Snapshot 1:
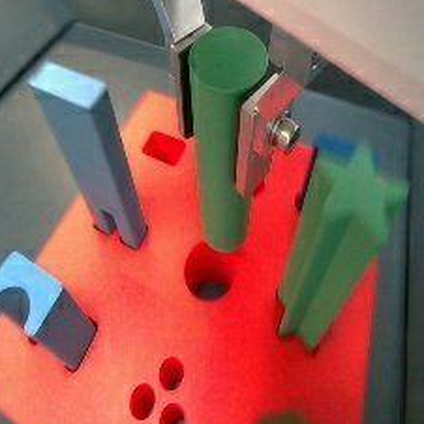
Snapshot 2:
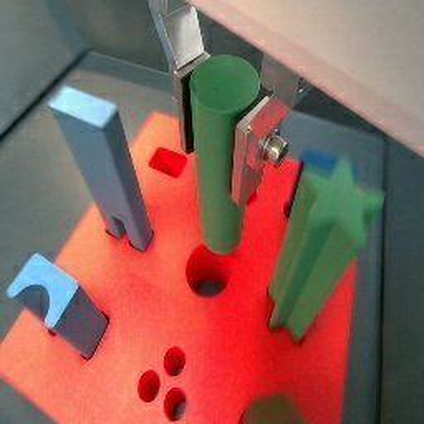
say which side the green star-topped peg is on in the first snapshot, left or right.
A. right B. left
A
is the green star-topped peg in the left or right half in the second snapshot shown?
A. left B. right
B
